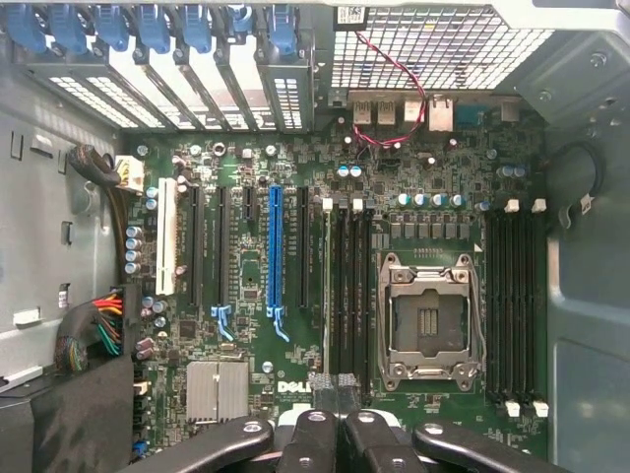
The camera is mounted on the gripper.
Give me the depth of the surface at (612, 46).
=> 17.6 cm
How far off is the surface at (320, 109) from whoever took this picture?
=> 28.7 cm
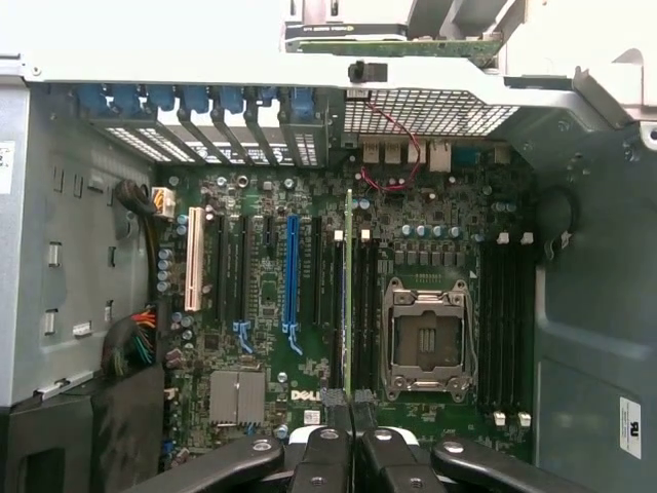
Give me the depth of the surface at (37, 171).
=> 21.3 cm
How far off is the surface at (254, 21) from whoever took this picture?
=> 36.9 cm
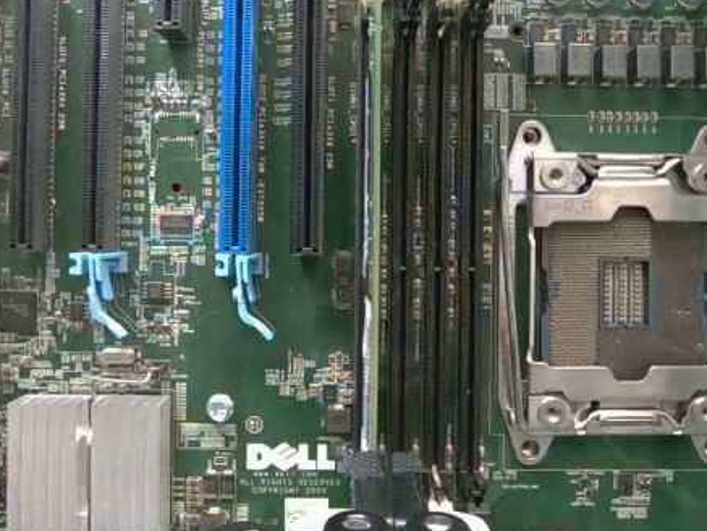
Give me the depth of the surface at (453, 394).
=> 19.1 cm
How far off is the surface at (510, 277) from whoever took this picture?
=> 18.9 cm
